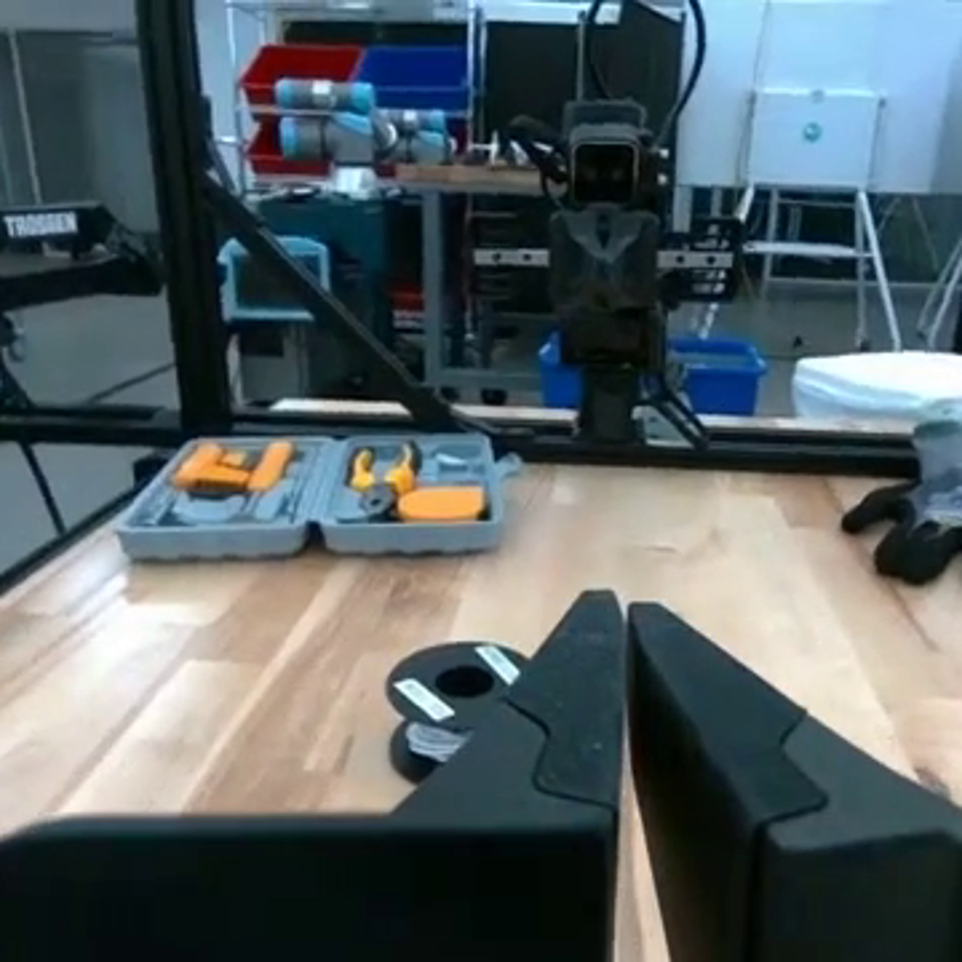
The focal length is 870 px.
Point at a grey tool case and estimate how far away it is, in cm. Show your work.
Pixel: (180, 525)
Edge pixels: (134, 501), (503, 493)
Size in the image = √((503 − 134)² + (501 − 493)²) = 369 px
True size ≈ 25.2 cm
Distance = focal length × true size ÷ size in the image = 870 × 25.2 ÷ 369 = 59.4 cm
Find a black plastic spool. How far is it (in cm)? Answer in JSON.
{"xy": [452, 672], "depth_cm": 38.3}
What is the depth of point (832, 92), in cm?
437.4
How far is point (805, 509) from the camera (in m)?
0.666
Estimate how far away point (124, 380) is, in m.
3.856
